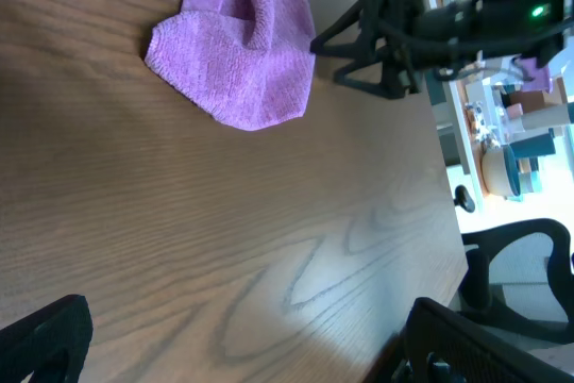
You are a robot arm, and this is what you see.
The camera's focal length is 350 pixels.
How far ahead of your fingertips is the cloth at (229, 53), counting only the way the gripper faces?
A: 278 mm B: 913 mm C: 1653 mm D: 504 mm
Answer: A
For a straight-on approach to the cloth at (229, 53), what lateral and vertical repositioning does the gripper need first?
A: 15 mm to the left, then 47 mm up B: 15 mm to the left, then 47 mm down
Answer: A
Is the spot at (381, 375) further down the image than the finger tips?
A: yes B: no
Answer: A
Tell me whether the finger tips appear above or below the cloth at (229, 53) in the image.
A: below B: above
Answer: A
